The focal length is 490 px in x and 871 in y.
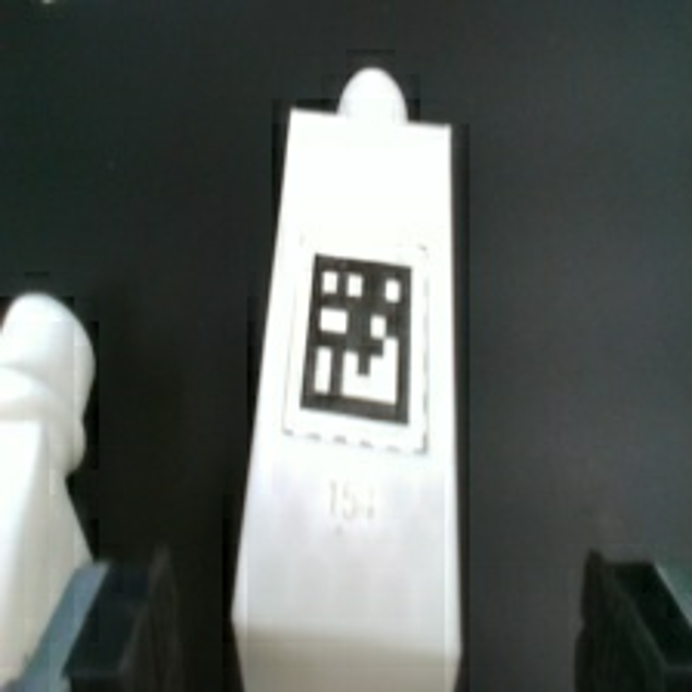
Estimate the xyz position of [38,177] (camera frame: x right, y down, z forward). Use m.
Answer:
(-0.097, -0.028, 0.152)

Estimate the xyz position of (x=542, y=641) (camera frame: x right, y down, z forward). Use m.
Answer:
(0.042, 0.037, 0.107)

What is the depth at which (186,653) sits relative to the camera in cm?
10.8

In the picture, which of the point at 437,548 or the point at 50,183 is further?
the point at 50,183

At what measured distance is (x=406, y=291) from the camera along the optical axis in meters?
0.094

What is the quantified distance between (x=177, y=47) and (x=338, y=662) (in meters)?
0.137

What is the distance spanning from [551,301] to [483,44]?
0.198ft

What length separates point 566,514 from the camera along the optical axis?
116 mm

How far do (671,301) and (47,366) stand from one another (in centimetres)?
15.6

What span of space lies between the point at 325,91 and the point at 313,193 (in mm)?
65

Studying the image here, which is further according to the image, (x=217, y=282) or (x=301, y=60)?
(x=301, y=60)

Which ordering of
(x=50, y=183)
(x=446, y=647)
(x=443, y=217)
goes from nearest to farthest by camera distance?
(x=446, y=647) → (x=443, y=217) → (x=50, y=183)

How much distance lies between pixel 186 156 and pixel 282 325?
0.258ft

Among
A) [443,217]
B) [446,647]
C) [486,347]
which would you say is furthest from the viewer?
[486,347]

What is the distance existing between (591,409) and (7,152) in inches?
7.02

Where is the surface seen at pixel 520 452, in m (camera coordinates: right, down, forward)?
(0.042, 0.016, 0.121)

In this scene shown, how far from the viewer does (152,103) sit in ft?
0.526

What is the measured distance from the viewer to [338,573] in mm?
77

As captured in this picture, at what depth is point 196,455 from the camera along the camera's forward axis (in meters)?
0.123

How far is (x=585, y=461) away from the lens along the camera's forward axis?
0.394 ft

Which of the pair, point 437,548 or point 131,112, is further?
point 131,112

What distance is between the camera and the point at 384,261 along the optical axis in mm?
97

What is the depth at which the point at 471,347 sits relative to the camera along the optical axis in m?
0.131
